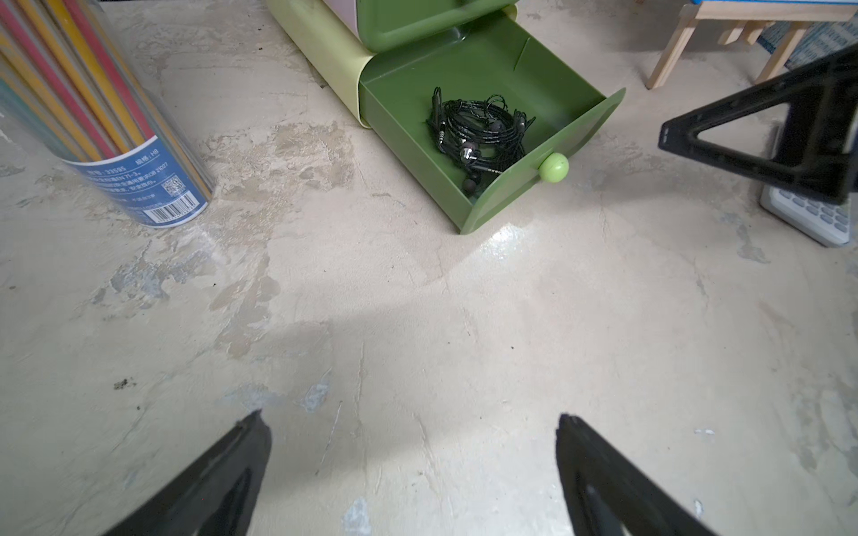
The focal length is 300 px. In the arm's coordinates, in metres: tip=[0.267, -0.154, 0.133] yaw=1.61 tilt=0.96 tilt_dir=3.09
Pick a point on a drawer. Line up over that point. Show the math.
Drawer: at (478, 60)
Going straight down, the gripper lands at: (394, 430)
Error right in the image ≈ 0.092 m
Error up in the image ≈ 0.372 m
Image right, in the arm's axes = (cos(yaw), sin(yaw)) = (cos(1.61), sin(1.61)) = (-0.039, 0.999)
Image up, in the arm's axes = (-sin(yaw), cos(yaw)) = (-0.999, -0.039)
Move = error right * image right + error up * image up = 0.092 * (-0.039, 0.999) + 0.372 * (-0.999, -0.039) = (-0.375, 0.077) m
Target = tip + move = (0.267, -0.154) + (-0.375, 0.077) = (-0.108, -0.077) m
Length of the move = sqrt((-0.375)^2 + 0.077^2) = 0.383 m
Lined up before the move (within 0.02 m)? 0.383 >= 0.02, so no
